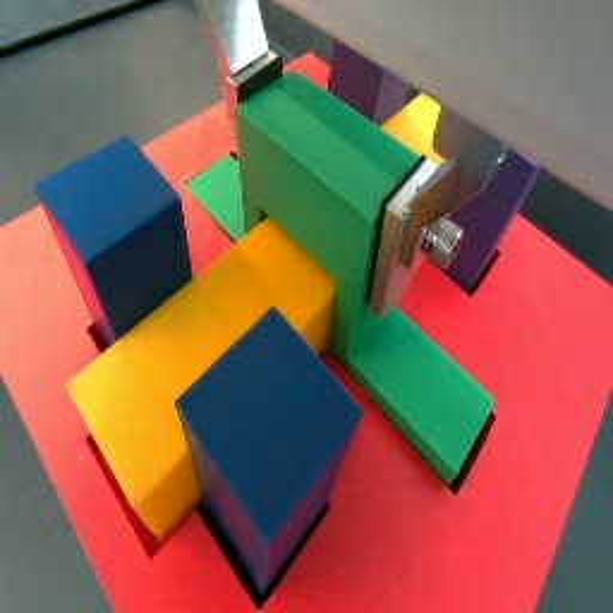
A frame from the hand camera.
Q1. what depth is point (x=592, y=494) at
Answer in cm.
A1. 19.6 centimetres

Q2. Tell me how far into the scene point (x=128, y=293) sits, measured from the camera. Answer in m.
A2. 0.114 metres

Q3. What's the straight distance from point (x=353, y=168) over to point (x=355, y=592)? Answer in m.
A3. 0.099 metres

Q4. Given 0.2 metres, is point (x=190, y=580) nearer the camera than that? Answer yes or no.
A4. Yes

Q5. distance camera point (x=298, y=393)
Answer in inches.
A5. 3.3 inches

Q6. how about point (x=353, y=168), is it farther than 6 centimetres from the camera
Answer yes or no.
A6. Yes

